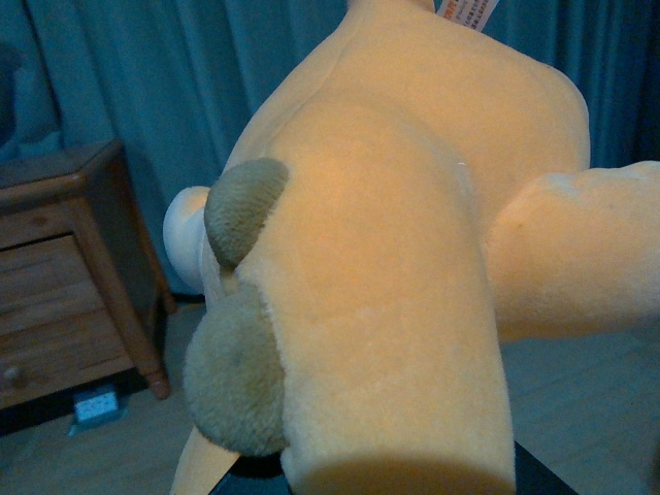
Does point (78, 47) sit beyond the 160 cm mark from the camera? Answer yes or no.

No.

What's the distance to point (650, 252) from the camera position in cm? Leave out the unit.

9.4

Is point (563, 327) or point (334, 399) the nearer one?

point (334, 399)

camera to point (63, 56) distance pls
Use cm. Leave out the unit.

91.3

What's the distance between point (63, 56) and point (326, 171) in cm? Leave out the unit.

111.9

How far is point (349, 56) from me, looking through this camera in cm? Leave out the unit.

11.6

